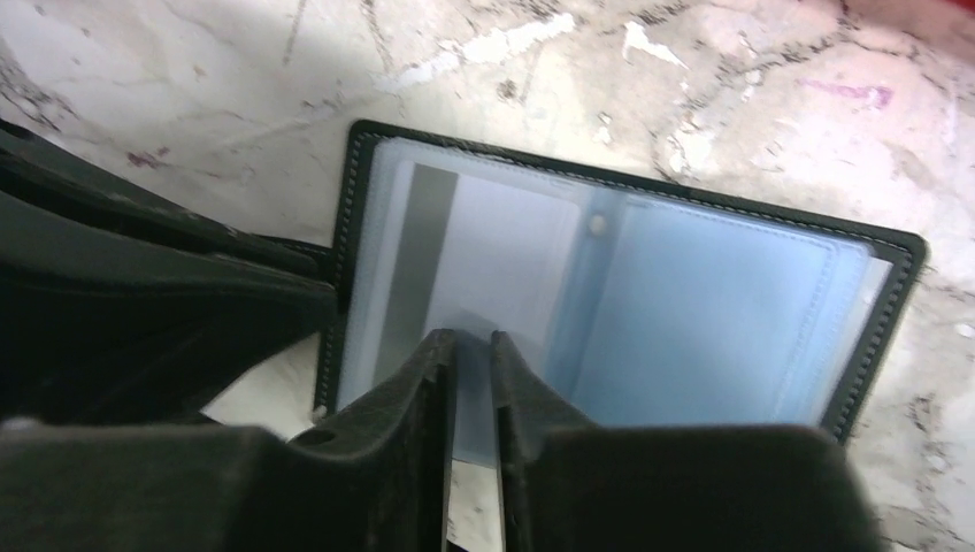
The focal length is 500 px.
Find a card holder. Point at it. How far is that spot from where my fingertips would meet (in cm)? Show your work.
Where the fingertips would meet: at (472, 341), depth ≈ 14.9 cm
Card holder: at (696, 305), depth ≈ 14.6 cm
Ahead = object depth - fingertip depth = 14.6 - 14.9 = -0.3 cm
Right of the fingertips ≈ 6.6 cm
Down from the fingertips ≈ -1.1 cm
Distance = sqrt(ahead^2 + right^2 + down^2) = sqrt((-0.3)^2 + 6.6^2 + (-1.1)^2) = 6.7 cm
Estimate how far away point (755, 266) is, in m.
0.143
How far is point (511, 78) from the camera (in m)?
0.143
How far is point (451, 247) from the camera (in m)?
0.150
